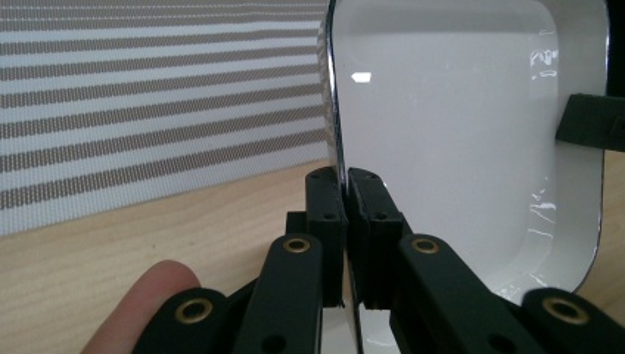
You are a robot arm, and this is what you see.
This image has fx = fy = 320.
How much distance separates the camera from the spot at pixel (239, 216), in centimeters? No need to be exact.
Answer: That's 20 cm.
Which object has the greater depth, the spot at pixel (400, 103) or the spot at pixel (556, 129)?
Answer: The spot at pixel (556, 129) is farther.
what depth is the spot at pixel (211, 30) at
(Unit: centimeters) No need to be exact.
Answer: It's about 27 cm away.
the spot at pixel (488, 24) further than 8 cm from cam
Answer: Yes
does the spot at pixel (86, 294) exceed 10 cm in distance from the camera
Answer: Yes
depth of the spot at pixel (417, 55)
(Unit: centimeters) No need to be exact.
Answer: Approximately 14 cm.
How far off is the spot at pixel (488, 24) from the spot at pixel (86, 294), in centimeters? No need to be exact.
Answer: The distance is about 23 cm.
